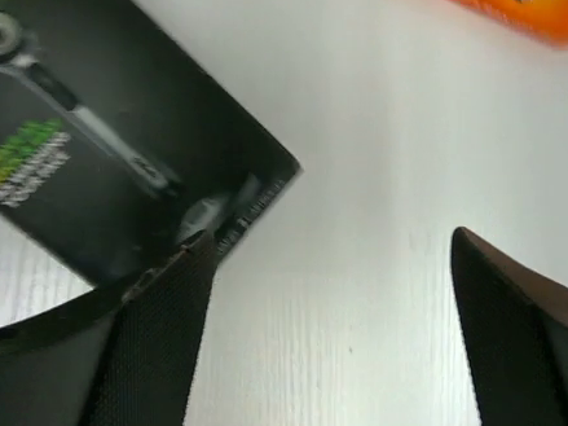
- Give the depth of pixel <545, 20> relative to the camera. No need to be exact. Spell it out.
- three hundred nine millimetres
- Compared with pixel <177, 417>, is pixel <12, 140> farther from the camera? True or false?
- true
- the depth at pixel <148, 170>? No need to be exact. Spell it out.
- two hundred eleven millimetres
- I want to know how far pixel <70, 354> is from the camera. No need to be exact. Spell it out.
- seventy-three millimetres
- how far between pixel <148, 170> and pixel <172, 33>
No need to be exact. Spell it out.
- one hundred one millimetres
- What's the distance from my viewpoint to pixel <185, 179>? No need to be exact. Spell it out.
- two hundred sixteen millimetres
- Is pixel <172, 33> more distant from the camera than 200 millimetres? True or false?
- true
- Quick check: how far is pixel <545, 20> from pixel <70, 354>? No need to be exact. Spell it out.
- three hundred forty-two millimetres
